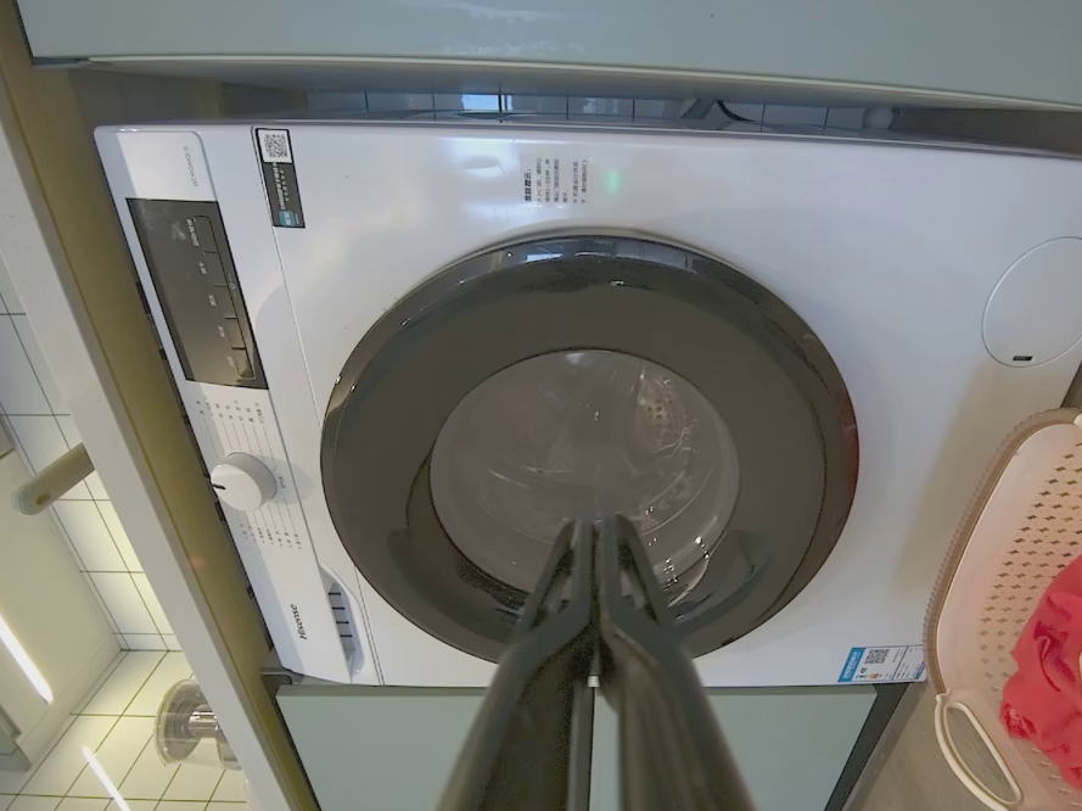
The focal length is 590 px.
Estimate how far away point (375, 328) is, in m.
0.454
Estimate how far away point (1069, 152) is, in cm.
47.2
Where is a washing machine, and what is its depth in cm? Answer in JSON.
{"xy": [521, 326], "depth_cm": 45.7}
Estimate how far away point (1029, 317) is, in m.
0.502
